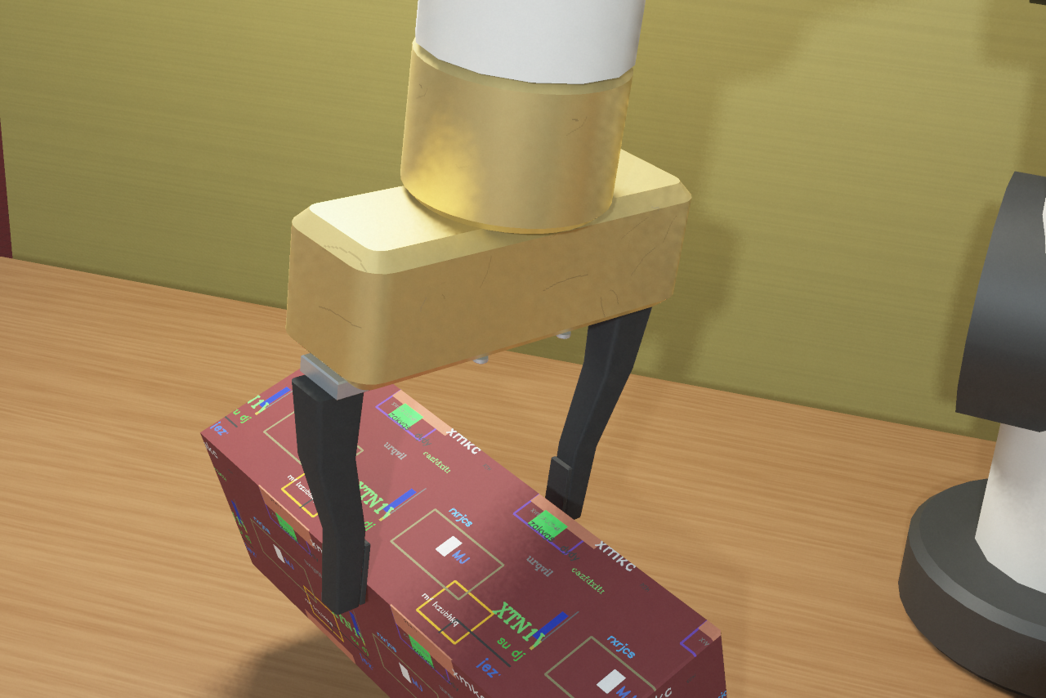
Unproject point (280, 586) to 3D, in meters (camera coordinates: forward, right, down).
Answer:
(0.588, -0.094, 0.092)

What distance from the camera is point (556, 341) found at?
3.474 feet

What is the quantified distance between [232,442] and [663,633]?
181 mm

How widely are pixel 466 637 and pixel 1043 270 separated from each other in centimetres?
26.8

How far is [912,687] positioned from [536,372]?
0.310m

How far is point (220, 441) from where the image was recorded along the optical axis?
55.1cm

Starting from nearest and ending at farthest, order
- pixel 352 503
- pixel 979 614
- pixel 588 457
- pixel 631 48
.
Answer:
1. pixel 631 48
2. pixel 352 503
3. pixel 588 457
4. pixel 979 614

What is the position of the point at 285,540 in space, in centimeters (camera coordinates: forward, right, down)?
(54.3, -8.5, 6.8)

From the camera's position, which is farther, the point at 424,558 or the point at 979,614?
the point at 979,614

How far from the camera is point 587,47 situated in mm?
410

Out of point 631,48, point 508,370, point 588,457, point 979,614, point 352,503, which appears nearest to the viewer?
point 631,48

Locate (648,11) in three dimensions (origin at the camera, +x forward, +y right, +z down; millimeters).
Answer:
(948, 78, -210)

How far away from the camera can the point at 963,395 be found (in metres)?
0.605

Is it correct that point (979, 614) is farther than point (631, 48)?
Yes

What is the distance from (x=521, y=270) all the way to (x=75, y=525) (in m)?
0.334

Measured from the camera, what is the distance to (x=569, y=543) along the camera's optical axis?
49.1cm

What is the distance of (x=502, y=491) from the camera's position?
1.682ft

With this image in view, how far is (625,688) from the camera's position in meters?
0.446

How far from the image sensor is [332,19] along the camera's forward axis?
39.80 inches

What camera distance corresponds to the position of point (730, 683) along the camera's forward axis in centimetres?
61.7

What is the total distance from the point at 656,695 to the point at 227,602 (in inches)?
10.15

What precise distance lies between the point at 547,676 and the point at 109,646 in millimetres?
237
